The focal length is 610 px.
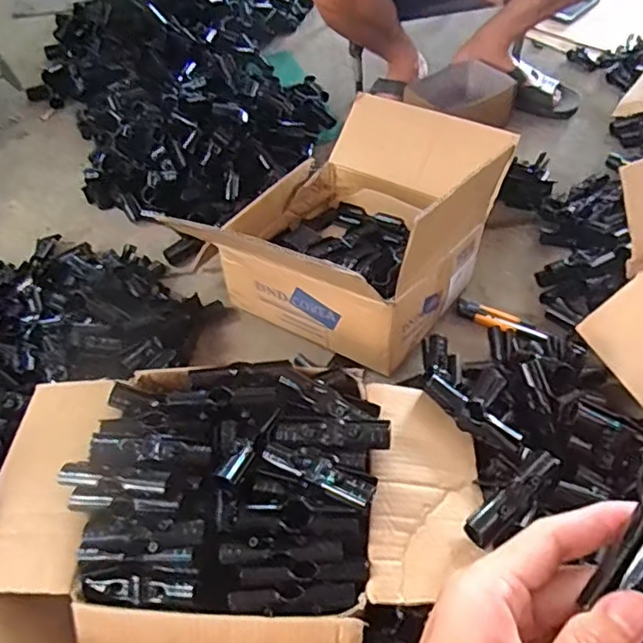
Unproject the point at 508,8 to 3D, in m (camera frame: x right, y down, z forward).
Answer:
(0.398, -0.666, 1.303)

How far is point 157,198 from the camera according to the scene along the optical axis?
1.136 meters

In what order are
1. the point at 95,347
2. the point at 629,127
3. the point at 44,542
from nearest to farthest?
the point at 44,542, the point at 95,347, the point at 629,127

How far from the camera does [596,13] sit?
5.363 ft

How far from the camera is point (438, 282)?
0.890m

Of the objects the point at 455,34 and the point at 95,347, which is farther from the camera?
the point at 455,34

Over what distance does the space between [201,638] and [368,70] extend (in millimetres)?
1209

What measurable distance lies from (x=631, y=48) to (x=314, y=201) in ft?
2.983

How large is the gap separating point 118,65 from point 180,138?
0.374m

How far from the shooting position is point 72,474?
0.679m

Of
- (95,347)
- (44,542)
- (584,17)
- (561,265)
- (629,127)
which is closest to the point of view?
(44,542)

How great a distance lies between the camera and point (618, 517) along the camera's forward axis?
10.15 inches

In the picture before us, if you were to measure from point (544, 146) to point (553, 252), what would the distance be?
32.4cm

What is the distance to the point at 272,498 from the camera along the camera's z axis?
2.217ft

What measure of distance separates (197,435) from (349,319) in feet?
0.877

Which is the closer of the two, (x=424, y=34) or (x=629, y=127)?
(x=629, y=127)

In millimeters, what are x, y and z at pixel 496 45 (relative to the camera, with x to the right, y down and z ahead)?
(385, -607, 1350)

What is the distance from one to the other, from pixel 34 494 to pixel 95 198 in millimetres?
677

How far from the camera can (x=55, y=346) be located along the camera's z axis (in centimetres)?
90.0

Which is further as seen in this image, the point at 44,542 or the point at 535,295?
the point at 535,295

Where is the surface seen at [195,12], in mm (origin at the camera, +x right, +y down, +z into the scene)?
(-306, -751, 1491)

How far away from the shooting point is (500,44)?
134.9cm

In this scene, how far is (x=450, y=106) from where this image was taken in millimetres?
1363
